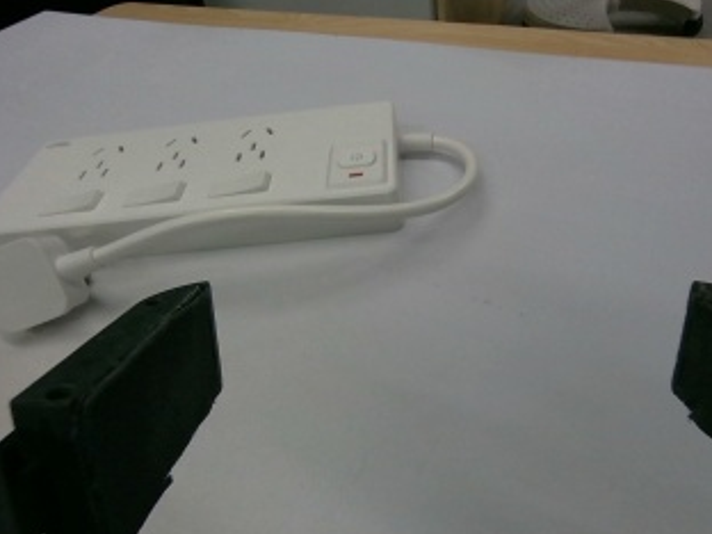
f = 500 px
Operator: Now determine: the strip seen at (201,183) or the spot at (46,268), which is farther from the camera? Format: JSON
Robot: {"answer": "strip seen at (201,183)"}
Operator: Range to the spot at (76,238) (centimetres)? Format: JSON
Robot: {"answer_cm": 25.5}
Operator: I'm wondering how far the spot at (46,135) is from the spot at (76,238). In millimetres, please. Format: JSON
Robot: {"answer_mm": 172}
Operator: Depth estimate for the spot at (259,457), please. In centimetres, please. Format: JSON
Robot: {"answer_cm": 17.4}
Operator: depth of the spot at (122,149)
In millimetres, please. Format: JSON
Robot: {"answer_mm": 296}
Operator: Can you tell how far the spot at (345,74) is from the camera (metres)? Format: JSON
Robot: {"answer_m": 0.372}
